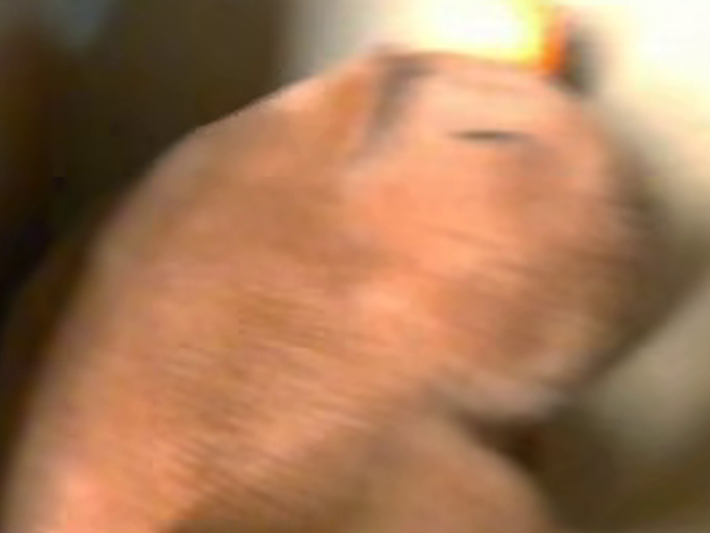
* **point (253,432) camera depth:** 11.2 centimetres
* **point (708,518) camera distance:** 19.8 centimetres
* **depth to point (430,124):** 11.9 centimetres
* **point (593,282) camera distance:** 12.0 centimetres
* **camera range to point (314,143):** 12.0 centimetres
